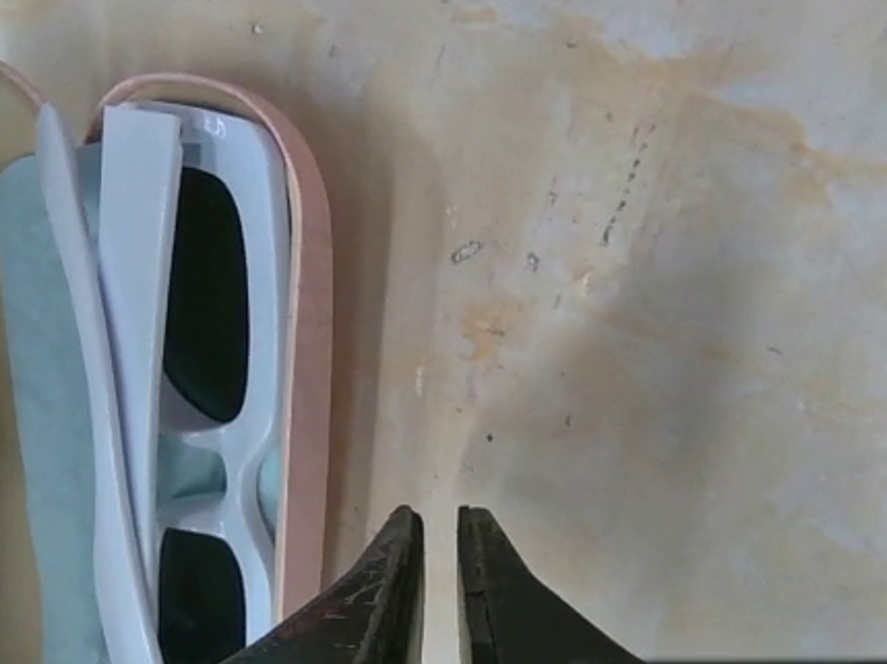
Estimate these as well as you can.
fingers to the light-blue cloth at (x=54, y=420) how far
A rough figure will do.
8 centimetres from the fingertips.
